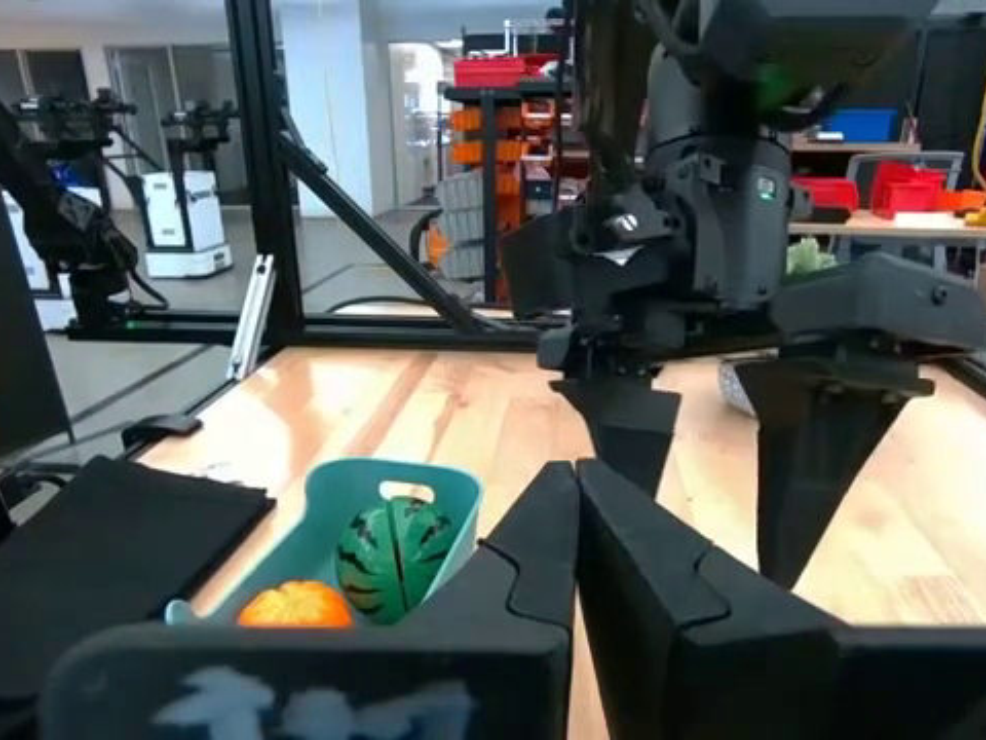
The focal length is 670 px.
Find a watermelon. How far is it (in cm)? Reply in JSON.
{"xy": [395, 543], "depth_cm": 31.8}
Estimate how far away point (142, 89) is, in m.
4.227
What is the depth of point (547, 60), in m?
2.347
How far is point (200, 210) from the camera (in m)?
3.840
